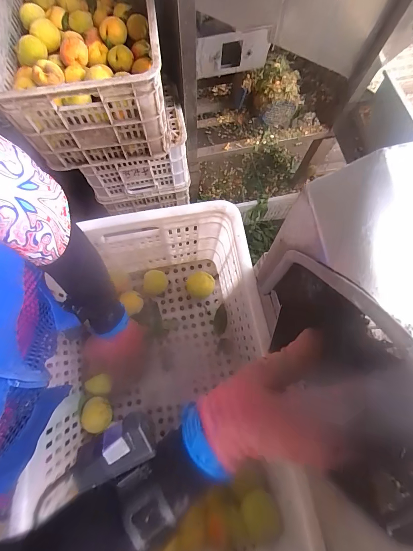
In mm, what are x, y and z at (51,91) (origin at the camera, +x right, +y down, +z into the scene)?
(-297, -352, 502)

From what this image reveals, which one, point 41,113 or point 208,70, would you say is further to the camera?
point 208,70

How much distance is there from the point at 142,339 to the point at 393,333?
1.689 ft

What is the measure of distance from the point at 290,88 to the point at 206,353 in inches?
35.30

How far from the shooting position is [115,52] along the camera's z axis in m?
0.612

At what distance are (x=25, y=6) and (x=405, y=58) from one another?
54.31 inches

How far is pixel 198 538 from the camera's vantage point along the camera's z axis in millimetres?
528

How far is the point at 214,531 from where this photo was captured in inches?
20.97

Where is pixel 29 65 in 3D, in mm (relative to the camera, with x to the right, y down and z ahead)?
(-396, -469, 576)

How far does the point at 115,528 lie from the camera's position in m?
0.285

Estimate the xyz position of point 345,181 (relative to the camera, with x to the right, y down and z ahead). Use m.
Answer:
(0.075, -0.054, 0.162)

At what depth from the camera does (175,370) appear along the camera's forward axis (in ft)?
2.138

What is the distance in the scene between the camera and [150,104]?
0.581 m

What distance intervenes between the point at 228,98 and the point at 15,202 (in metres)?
1.066

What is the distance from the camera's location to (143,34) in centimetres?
61.4

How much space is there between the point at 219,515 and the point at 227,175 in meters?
1.344

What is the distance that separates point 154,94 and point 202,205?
30.4cm

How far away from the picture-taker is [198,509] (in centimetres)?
55.5

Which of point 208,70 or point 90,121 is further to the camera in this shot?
point 208,70

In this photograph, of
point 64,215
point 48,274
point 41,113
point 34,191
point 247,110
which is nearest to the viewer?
point 34,191

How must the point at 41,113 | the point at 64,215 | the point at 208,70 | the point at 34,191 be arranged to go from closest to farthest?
the point at 34,191, the point at 64,215, the point at 41,113, the point at 208,70

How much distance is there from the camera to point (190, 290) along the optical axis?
26.96 inches
